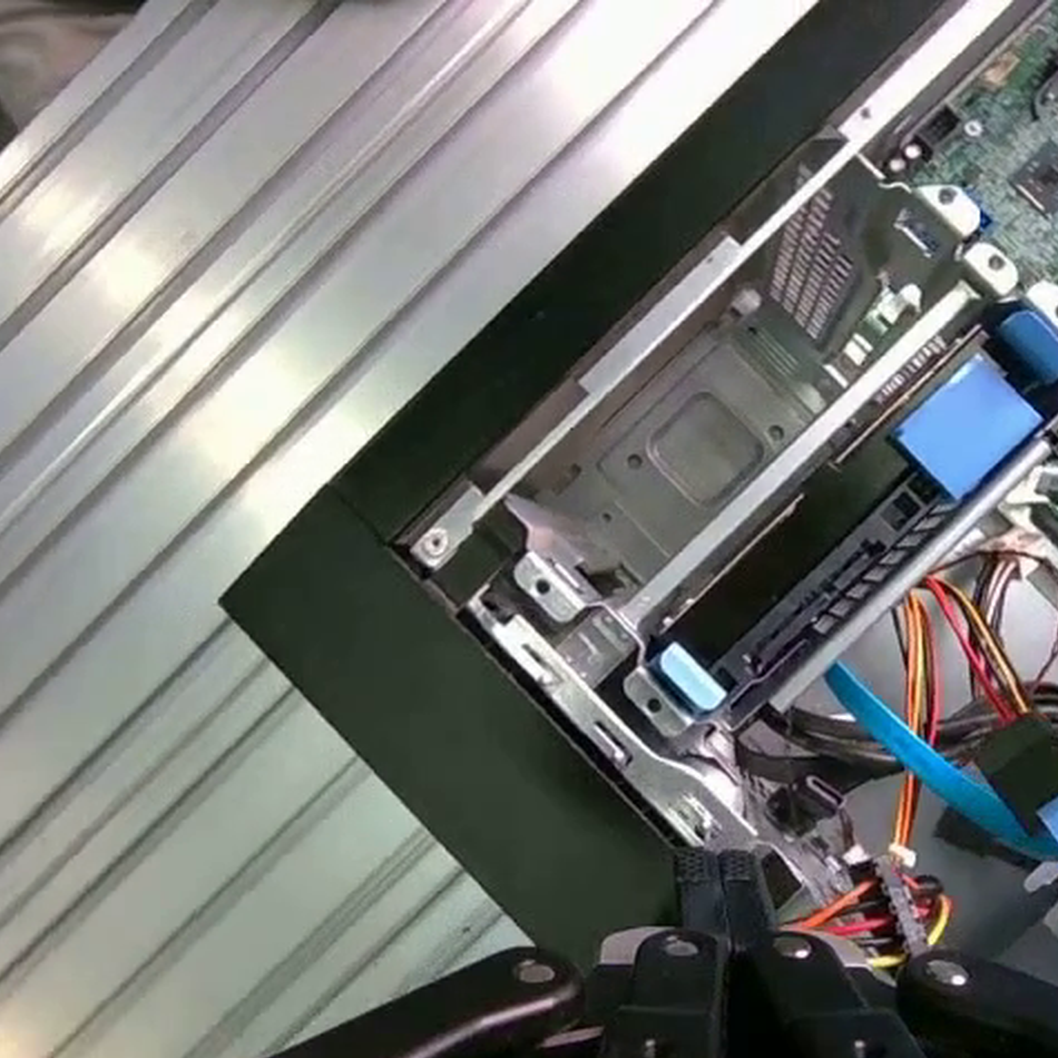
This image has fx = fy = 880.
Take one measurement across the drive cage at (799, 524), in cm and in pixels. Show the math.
Physical size ≈ 14.0 cm
Endpoints: (580, 738), (1048, 283)
Size in the image = √((1048 − 580)² + (738 − 283)²) = 653 px
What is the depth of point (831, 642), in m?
0.201
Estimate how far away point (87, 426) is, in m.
0.365
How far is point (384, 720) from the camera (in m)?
0.182
